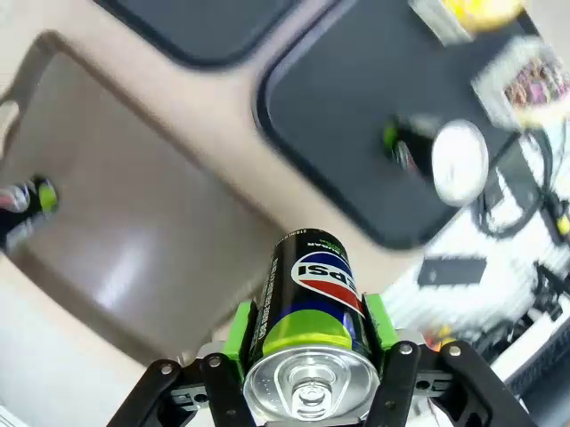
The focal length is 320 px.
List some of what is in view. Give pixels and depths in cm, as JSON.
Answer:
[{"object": "can", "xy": [307, 330], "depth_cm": 9.9}]

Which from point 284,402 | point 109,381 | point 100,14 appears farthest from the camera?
point 109,381

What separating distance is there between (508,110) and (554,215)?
17.39 inches

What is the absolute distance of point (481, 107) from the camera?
309 mm

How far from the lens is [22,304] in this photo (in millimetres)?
370

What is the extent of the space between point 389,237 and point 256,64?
241 millimetres

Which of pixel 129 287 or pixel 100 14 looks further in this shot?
pixel 129 287

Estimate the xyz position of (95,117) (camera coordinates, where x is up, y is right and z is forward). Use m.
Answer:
(0.117, -0.204, 0.279)

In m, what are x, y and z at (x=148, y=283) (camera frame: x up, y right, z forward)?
(-0.066, -0.176, 0.365)

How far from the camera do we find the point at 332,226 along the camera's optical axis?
0.356 metres

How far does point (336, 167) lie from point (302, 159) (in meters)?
0.037

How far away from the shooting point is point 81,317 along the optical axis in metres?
0.360

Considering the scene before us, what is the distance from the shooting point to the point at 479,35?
27.2 cm

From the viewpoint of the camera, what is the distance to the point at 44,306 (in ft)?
1.223

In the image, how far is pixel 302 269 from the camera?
5.38 inches

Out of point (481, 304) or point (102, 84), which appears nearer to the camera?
point (102, 84)

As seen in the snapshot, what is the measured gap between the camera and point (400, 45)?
0.277 meters

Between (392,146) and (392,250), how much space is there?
0.428ft
